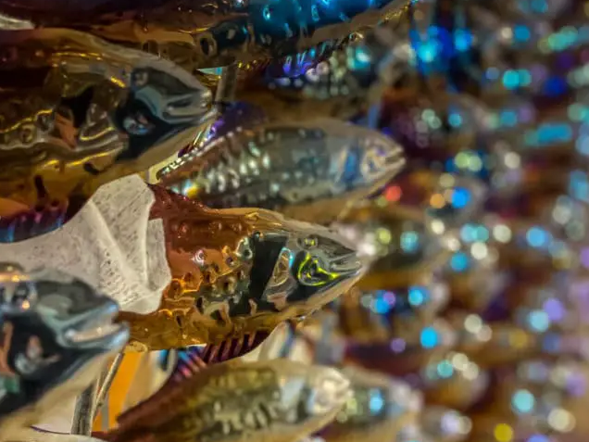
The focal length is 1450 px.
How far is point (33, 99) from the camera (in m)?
0.408
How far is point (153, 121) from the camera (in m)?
0.410
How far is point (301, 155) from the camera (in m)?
0.577
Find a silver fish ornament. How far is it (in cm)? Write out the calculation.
Position in the image: (286, 166)
Edge pixels: (161, 173), (404, 162)
Size in pixels = sqrt((404 - 161)**2 + (173 - 162)**2) = 243 px
Actual size ~ 9.6 cm
Depth = focal length * actual size / size in pixels = 1450 * 9.6 / 243 = 57.3 cm
